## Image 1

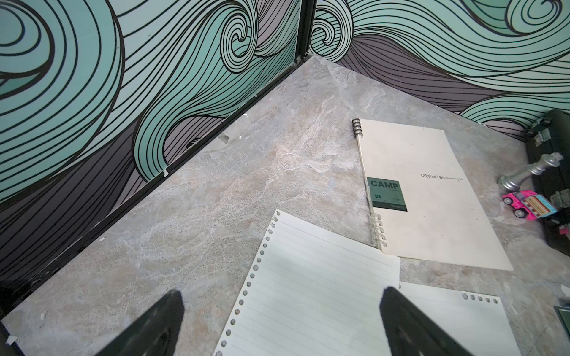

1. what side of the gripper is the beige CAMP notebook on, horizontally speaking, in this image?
right
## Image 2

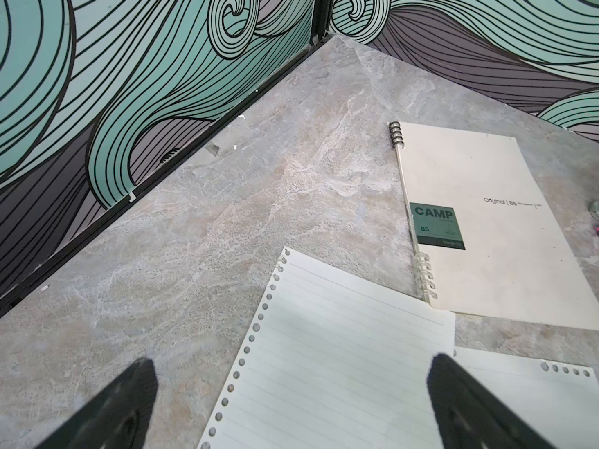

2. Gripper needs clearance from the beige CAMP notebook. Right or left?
left
